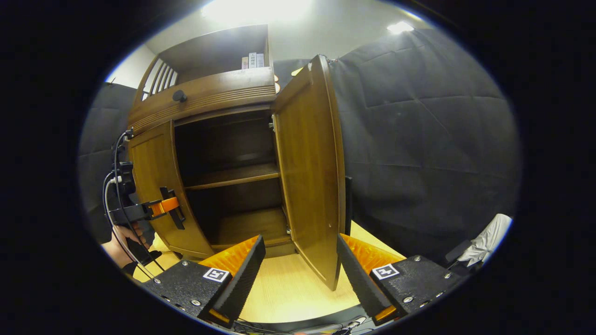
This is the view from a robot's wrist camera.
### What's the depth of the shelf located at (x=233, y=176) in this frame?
45.7 centimeters

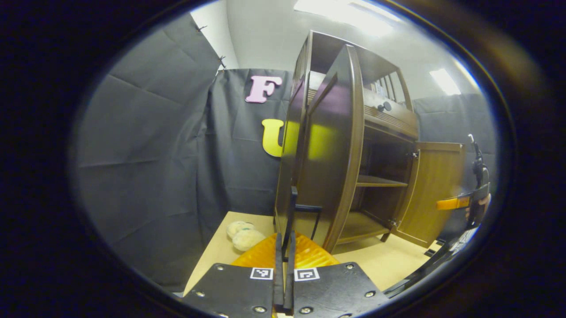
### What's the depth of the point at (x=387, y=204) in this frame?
56.0 centimeters

